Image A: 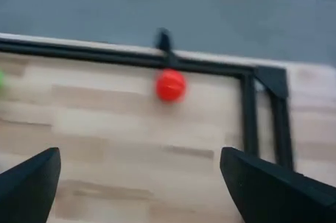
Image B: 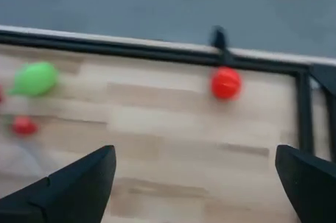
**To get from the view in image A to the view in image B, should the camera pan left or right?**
left

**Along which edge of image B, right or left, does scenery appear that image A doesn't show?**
left

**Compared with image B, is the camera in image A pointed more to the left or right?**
right

